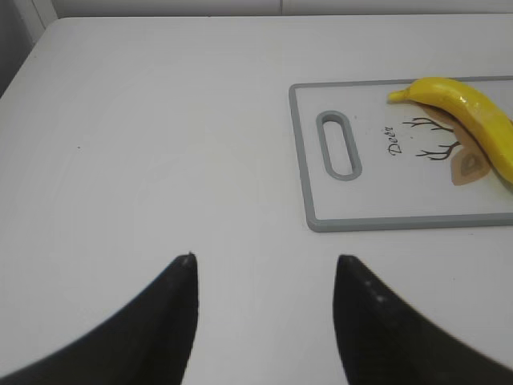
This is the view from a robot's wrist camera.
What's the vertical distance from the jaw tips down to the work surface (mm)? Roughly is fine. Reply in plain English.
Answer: The tips are 224 mm up.
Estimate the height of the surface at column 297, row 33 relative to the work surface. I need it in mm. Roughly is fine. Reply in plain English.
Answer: It's 0 mm up.
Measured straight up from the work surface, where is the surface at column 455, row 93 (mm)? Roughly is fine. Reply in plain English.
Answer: It's 36 mm up.
